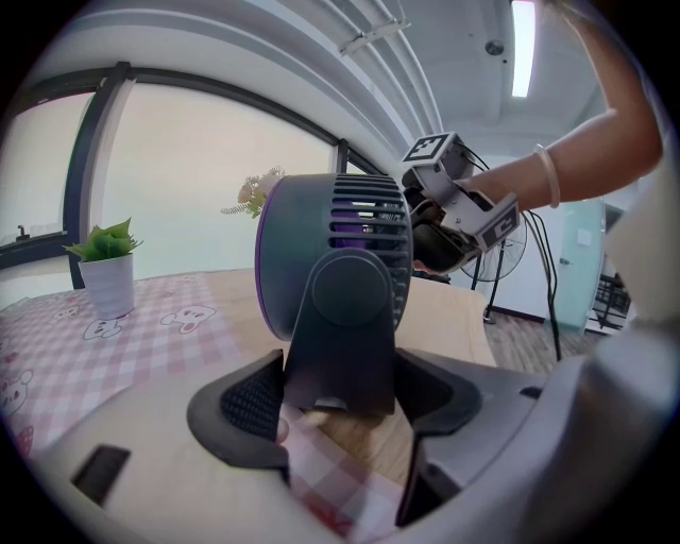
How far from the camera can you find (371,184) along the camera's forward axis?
0.359ft

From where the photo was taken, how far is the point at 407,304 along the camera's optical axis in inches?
13.37

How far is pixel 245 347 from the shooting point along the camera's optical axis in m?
0.158

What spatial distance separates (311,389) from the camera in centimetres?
9.5

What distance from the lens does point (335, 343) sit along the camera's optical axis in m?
0.091

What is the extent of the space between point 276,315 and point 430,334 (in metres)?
0.230

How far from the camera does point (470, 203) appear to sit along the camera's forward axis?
0.404 ft

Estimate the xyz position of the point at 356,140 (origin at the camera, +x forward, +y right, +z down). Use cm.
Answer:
(125.2, 15.5, -123.0)

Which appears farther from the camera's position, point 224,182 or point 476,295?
point 224,182

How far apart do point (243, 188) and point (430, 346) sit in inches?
21.45

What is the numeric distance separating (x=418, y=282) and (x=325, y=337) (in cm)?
55.6

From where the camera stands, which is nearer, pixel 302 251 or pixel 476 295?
pixel 302 251

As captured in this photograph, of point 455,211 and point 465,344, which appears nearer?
point 455,211

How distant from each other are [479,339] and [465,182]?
0.235 metres

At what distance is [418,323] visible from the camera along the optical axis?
0.832 feet

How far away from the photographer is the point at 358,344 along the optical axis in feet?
0.298

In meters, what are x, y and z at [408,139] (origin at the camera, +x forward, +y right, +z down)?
(1.398, 0.760, -1.468)
